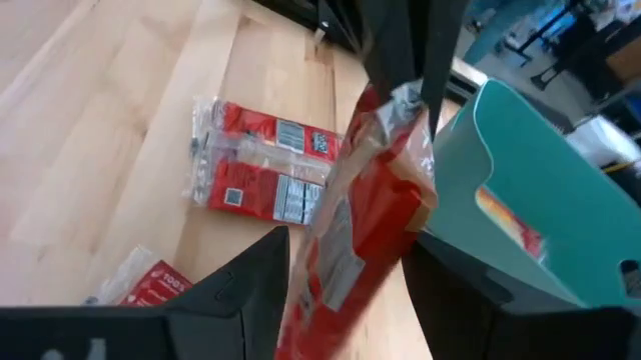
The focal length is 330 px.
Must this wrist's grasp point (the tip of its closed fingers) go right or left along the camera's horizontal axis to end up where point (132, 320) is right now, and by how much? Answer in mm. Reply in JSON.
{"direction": "left", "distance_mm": 30}

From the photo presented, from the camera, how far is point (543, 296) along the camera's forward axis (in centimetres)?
6.2

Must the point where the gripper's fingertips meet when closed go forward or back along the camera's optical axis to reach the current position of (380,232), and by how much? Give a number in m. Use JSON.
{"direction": "back", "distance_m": 0.023}

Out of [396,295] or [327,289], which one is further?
[396,295]

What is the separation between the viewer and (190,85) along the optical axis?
311 millimetres

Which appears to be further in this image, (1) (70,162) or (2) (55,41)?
(2) (55,41)

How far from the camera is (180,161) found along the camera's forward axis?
0.27 meters

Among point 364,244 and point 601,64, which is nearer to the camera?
point 364,244

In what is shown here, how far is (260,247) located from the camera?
86mm

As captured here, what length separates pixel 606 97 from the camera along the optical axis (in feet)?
13.82

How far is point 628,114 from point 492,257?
16.034ft

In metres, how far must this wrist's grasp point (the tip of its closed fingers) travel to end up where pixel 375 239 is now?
0.02

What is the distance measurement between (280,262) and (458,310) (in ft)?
0.14

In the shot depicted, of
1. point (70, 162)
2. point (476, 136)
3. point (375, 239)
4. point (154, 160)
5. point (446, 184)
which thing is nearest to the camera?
point (375, 239)

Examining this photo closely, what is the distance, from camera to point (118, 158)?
0.24 meters

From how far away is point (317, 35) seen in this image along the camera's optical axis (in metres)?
0.46

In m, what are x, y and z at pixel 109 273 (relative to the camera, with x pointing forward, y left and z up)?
(0.202, 0.132, -0.058)

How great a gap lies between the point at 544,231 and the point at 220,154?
45.6 cm

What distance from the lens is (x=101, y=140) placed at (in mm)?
241

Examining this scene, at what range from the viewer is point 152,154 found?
10.08 inches

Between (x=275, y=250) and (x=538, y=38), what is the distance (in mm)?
5329

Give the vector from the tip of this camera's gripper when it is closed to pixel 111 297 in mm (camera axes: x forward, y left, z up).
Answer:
(87, 137, -52)

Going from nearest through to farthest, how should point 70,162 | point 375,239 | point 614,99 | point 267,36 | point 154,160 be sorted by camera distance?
point 375,239
point 70,162
point 154,160
point 267,36
point 614,99

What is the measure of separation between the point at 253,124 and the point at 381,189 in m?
0.24

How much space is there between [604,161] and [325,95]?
2276 millimetres

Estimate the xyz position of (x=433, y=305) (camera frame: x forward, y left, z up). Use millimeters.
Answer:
(83, -29, -32)

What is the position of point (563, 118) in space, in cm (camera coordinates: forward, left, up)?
(353.5, -268.3, 69.5)
